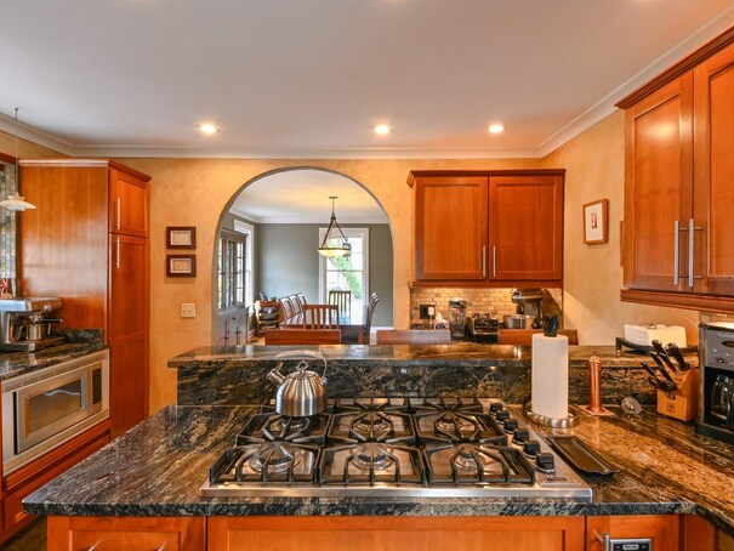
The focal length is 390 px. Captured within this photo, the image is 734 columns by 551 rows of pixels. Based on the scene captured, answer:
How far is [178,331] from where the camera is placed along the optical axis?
3.52 m

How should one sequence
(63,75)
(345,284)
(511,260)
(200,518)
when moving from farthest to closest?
(345,284)
(511,260)
(63,75)
(200,518)

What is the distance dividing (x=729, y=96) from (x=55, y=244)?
12.6ft

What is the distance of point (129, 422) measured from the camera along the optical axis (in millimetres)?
3196

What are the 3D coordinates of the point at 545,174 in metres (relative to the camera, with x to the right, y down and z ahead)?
(1.43, -0.81, 3.10)

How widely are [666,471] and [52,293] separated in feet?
12.1

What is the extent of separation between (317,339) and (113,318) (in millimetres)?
1765

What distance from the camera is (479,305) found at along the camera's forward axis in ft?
11.7

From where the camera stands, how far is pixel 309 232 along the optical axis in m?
8.55

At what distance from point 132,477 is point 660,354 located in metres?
1.78

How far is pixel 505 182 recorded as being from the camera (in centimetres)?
309

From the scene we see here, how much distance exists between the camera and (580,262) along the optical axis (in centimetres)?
295

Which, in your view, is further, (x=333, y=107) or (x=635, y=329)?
(x=333, y=107)

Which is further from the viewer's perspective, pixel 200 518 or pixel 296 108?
pixel 296 108

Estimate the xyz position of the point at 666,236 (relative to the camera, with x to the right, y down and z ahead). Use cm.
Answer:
(105, -14, 135)

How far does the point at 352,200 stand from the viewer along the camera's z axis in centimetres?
639

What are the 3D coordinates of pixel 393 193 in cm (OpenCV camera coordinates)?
(25, -76, 357)

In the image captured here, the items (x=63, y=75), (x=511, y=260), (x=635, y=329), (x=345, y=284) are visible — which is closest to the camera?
(x=635, y=329)

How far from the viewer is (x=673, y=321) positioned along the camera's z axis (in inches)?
79.1

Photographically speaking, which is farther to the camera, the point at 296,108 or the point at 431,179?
the point at 431,179

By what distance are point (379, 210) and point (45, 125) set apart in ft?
17.6

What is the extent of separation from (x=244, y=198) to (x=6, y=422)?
444 centimetres

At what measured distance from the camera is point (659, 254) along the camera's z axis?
1381 mm
